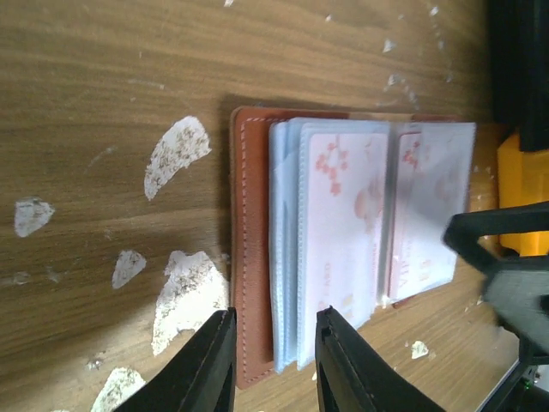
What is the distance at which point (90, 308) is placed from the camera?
91 mm

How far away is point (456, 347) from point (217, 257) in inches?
10.37

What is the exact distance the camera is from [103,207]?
0.089 metres

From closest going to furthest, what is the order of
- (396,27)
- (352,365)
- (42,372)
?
(352,365), (42,372), (396,27)

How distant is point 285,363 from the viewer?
130 millimetres

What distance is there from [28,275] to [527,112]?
268 millimetres

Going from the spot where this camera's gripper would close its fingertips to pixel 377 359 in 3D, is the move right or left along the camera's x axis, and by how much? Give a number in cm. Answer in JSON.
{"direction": "right", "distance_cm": 1.9}

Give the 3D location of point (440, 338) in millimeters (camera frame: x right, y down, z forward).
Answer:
(128, 99, 256)

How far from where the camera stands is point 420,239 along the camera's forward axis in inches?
6.88

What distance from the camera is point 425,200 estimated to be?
6.75 inches

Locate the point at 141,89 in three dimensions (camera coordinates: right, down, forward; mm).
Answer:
(-35, -32, 90)

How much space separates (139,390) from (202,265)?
57 millimetres

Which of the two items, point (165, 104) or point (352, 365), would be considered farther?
point (165, 104)

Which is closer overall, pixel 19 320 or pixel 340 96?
pixel 19 320

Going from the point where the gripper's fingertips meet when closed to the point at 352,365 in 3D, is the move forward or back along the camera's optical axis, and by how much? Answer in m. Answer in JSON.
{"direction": "back", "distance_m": 0.032}

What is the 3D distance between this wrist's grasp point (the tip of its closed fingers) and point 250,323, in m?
0.030

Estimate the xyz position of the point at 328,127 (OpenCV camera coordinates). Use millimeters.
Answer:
(20, -29, 119)

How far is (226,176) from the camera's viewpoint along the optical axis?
0.111 metres

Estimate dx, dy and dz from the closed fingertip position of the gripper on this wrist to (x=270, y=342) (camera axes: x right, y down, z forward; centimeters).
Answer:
(-0.2, 1.7, 3.5)

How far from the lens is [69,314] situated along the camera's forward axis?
0.288ft

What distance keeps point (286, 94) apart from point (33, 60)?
0.246ft

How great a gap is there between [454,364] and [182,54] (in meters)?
0.318

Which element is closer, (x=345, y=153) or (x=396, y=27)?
(x=345, y=153)

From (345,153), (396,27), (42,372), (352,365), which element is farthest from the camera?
(396,27)

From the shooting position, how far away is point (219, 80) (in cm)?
10.3

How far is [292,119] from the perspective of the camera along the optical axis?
0.110 meters

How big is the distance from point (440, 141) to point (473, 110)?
78mm
